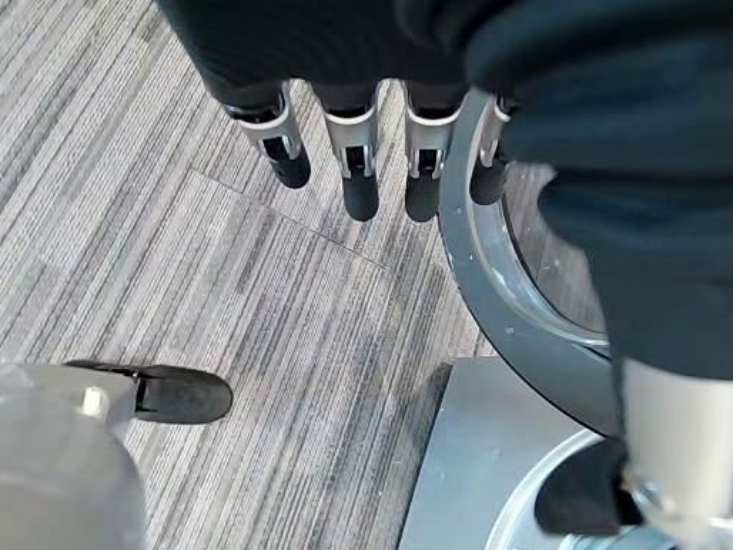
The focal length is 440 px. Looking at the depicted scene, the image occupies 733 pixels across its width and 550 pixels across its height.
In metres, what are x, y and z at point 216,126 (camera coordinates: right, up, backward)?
(-0.190, 0.189, -0.600)

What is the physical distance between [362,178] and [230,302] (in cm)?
44.3

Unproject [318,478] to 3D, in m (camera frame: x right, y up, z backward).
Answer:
(-0.063, -0.271, -0.587)

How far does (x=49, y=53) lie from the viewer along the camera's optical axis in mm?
539

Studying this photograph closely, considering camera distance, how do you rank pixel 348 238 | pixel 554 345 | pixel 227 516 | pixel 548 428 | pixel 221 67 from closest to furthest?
pixel 221 67 < pixel 554 345 < pixel 548 428 < pixel 227 516 < pixel 348 238

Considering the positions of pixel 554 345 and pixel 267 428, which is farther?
pixel 267 428

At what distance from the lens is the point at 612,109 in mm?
51

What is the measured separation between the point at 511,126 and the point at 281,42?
0.041 meters

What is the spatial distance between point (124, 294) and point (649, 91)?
0.575m

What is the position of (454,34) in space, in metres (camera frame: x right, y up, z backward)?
(0.012, 0.033, -0.062)

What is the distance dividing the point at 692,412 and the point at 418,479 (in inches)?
22.96

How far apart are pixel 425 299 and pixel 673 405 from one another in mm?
627

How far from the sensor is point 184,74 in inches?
23.37

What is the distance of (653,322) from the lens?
6.3 cm

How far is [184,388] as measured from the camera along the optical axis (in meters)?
0.520

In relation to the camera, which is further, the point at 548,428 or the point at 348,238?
the point at 348,238

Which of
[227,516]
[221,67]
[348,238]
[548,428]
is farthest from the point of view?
[348,238]

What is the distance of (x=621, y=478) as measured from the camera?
9.5cm

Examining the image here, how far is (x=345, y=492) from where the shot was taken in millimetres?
598

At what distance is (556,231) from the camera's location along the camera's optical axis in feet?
0.235

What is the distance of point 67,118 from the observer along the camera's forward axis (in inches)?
21.15

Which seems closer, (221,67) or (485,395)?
(221,67)
